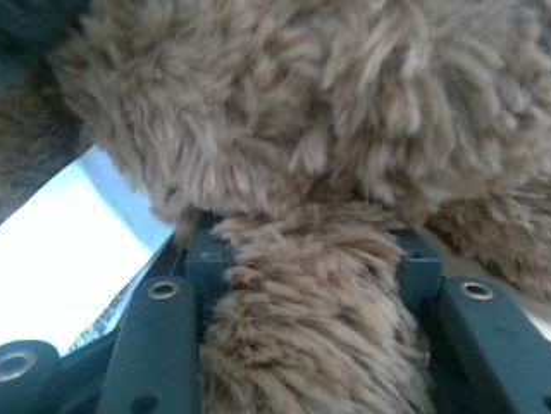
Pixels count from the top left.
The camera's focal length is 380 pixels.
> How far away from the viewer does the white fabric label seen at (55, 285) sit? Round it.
0.11 metres
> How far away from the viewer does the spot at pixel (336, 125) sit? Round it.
0.07 metres
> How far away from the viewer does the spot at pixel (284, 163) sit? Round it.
0.08 metres
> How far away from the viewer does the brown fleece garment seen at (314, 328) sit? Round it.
0.07 metres
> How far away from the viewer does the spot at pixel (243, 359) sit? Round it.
0.06 metres
